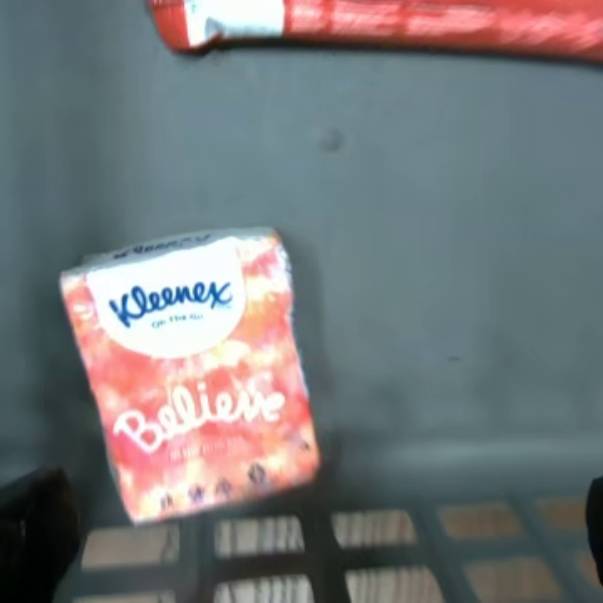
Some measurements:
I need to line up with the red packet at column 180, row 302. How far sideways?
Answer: Roughly 39 millimeters left for the red packet at column 180, row 302.
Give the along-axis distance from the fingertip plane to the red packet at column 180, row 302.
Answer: Looks like 49 millimeters.
